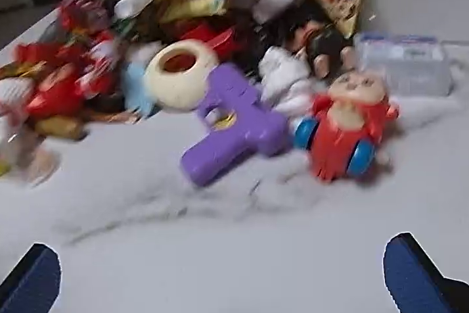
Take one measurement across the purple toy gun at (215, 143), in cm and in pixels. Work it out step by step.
Physical size ≈ 7.5 cm
Opposite edges: (185, 173), (260, 99)
Apparent size = √((260 − 185)² + (173 − 99)²) = 105 px
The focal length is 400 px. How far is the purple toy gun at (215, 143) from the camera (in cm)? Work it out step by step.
Depth = focal length × physical size ÷ apparent size = 400 × 7.5 ÷ 105 = 28.6 cm
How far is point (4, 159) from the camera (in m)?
0.307
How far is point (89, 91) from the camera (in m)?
0.337
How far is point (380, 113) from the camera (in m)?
0.248
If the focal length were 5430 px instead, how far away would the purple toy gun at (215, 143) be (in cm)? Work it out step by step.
Depth = focal length × physical size ÷ apparent size = 5430 × 7.5 ÷ 105 = 387.9 cm
